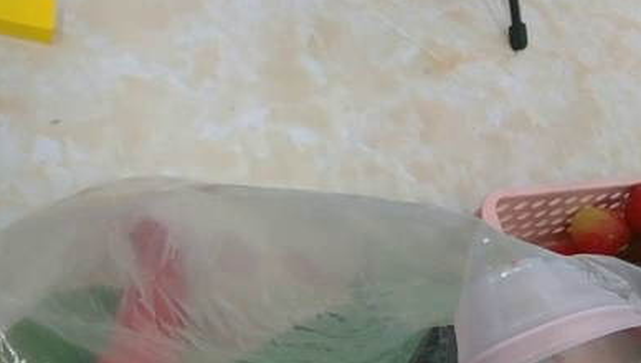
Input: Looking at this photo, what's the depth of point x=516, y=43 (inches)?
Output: 23.6
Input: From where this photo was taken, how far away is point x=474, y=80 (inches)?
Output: 22.2
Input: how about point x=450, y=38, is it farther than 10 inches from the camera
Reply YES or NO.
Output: YES.
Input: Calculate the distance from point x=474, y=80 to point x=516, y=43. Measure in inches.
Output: 2.6
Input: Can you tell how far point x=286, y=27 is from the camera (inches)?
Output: 20.1
